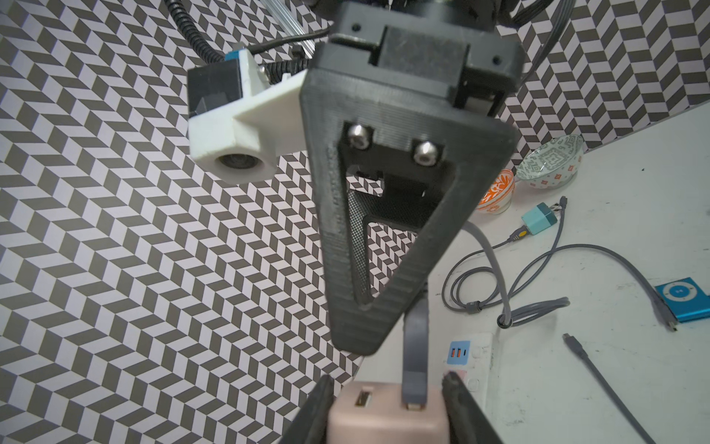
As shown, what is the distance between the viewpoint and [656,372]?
23.1cm

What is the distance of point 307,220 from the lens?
590 millimetres

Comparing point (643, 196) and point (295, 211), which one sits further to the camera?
point (295, 211)

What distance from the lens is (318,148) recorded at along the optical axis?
0.261 ft

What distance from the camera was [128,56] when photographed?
443mm

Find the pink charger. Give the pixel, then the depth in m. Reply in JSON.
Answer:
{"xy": [368, 419], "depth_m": 0.079}

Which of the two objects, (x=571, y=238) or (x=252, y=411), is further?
(x=252, y=411)

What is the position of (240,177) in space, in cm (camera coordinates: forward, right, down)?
(13.1, -7.2, -3.0)

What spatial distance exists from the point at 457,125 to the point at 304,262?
21.02 inches

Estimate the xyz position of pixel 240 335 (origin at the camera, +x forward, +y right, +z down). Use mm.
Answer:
(466, -256, 170)

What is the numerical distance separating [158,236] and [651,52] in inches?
34.80

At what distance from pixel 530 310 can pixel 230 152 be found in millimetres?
385

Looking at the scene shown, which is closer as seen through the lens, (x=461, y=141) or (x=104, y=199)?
(x=461, y=141)

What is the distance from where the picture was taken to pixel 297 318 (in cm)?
53.2

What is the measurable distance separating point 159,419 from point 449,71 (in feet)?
1.833

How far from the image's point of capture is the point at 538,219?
435 mm

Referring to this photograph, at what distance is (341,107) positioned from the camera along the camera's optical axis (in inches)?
3.01

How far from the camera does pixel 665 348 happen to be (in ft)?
0.781
